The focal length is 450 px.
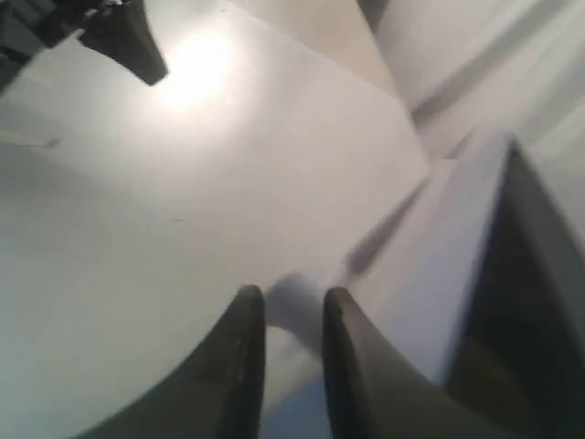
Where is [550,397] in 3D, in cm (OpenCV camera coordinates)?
(15.0, 11.4, 26.3)

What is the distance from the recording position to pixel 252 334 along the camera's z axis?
91 mm

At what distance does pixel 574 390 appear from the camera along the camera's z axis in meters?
0.252

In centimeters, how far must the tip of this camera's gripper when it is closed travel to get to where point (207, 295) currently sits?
37.1

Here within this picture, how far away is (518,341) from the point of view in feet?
0.988

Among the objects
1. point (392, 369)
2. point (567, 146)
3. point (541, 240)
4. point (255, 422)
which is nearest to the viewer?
point (392, 369)

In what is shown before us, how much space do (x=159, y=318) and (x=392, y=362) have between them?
14.93 inches

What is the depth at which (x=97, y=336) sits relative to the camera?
14.92 inches

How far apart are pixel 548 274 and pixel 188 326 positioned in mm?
310

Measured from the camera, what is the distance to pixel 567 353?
0.266m

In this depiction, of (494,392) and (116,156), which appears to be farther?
(116,156)

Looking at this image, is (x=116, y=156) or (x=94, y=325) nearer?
(x=94, y=325)

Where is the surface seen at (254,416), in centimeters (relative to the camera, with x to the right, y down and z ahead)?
(-0.8, 4.8, 10.1)

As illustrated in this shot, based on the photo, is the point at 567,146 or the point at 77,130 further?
the point at 567,146

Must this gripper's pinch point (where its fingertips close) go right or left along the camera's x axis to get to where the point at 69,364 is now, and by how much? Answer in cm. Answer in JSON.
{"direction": "left", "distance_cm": 17.3}

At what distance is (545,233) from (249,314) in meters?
0.317

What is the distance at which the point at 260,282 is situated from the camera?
52.7cm

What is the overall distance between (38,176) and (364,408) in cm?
47.5

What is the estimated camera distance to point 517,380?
11.36 inches

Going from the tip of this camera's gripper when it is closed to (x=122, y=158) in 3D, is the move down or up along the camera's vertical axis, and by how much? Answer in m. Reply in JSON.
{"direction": "up", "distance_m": 0.084}

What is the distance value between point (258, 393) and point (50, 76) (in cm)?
59.3

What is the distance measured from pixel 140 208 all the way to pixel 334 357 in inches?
17.46

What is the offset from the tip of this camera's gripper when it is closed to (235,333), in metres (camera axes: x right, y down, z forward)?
(-0.013, -0.007, -0.030)

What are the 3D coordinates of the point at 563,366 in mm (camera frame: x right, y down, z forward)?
(158, 96, 264)

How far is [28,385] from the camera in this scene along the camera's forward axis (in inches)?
12.81

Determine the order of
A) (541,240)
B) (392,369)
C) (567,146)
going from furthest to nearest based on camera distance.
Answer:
(567,146) → (541,240) → (392,369)

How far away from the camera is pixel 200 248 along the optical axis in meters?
0.514
